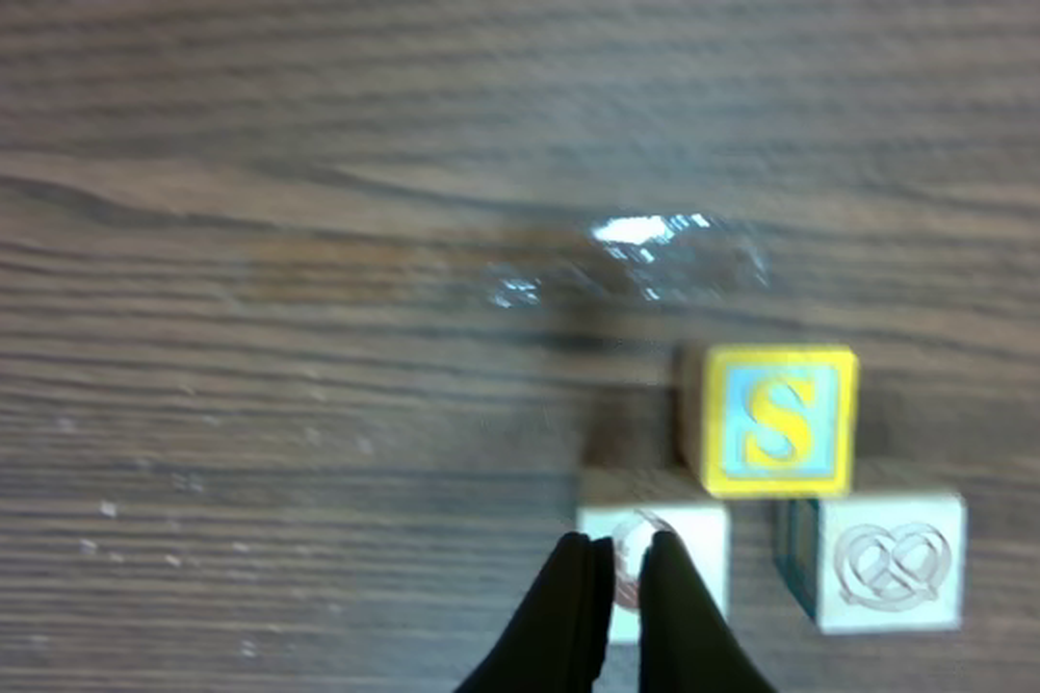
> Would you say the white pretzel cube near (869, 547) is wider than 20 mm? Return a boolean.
true
